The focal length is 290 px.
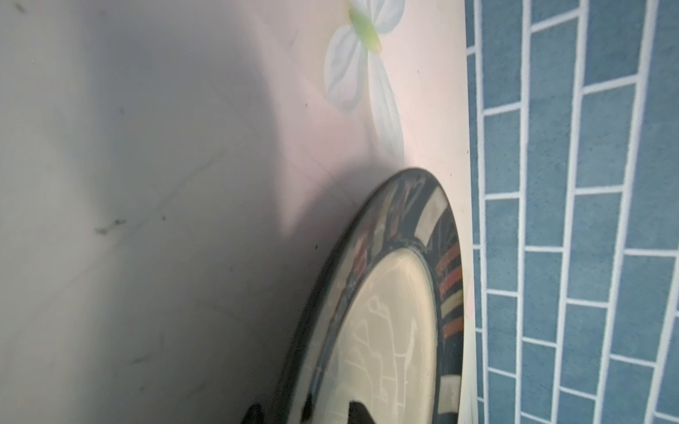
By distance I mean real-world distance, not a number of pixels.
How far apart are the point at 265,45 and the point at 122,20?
0.044 metres

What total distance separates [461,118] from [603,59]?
12.1 centimetres

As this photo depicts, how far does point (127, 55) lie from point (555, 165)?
0.393 meters

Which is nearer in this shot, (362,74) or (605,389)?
(362,74)

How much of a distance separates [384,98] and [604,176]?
282mm

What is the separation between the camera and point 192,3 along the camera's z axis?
7.9cm

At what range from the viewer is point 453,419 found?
0.211 metres

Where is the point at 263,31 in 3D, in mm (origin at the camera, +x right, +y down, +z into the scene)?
(-26, -54, 99)

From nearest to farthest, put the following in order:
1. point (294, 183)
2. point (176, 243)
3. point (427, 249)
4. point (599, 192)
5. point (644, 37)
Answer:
point (176, 243) → point (294, 183) → point (427, 249) → point (644, 37) → point (599, 192)

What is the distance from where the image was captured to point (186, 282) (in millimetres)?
70

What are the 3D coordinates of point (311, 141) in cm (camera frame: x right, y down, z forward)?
(-1.2, -2.5, 11.8)

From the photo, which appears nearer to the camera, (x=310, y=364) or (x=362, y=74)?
(x=310, y=364)

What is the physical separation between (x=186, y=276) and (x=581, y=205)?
1.311 ft

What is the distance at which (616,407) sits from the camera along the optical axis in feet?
1.209

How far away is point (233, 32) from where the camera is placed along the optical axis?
89 mm

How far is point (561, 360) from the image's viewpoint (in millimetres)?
387

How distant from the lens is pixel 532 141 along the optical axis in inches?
13.76

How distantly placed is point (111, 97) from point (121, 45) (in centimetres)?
1.2

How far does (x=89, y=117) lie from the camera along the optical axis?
0.187ft

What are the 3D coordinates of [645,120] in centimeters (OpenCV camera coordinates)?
(27.0, -7.2, 30.6)

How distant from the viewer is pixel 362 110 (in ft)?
0.504

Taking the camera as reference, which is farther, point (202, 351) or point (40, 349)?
point (202, 351)

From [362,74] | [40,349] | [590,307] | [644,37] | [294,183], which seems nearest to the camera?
[40,349]
